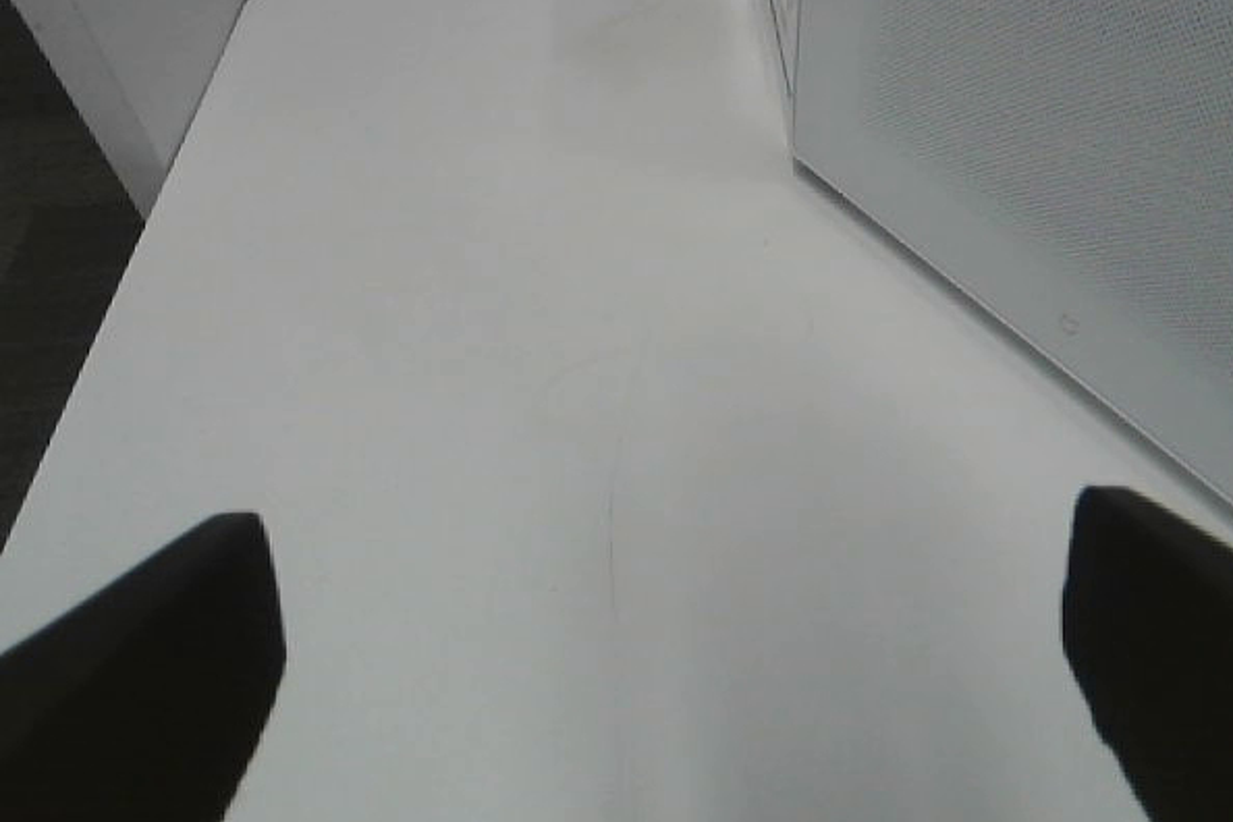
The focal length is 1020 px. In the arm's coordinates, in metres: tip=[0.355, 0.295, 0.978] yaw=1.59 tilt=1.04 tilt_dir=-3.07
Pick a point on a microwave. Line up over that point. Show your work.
Microwave: pixel (1053, 50)
Going straight down, the gripper lands: below the image
Error right in the image ~ 0.126 m
Error up in the image ~ 0.232 m
Image right, in the arm's axes = (cos(yaw), sin(yaw)) = (cos(1.59), sin(1.59)) = (-0.019, 1.000)
Image up, in the arm's axes = (-sin(yaw), cos(yaw)) = (-1.000, -0.019)
Move = error right * image right + error up * image up = 0.126 * (-0.019, 1.000) + 0.232 * (-1.000, -0.019) = (-0.234, 0.122) m
Target = tip + move = (0.355, 0.295) + (-0.234, 0.122) = (0.121, 0.417) m
Distance to move = sqrt((-0.234)**2 + 0.122**2) = 0.264 m
Lined up before moving (within 0.02 m)? 0.264 >= 0.02, so no
